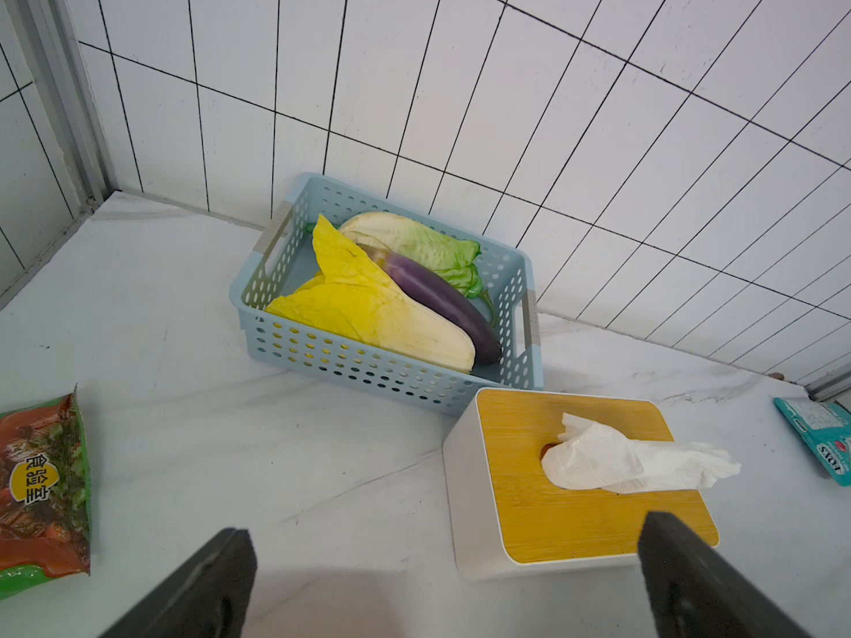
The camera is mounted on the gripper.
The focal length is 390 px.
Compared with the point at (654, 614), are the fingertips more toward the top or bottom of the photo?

top

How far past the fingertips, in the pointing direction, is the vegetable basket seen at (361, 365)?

about 24.5 centimeters

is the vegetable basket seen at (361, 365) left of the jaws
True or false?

true

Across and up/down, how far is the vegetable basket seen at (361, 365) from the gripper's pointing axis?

left by 5.9 centimeters; down by 11.1 centimeters

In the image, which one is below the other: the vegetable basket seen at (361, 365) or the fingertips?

the fingertips

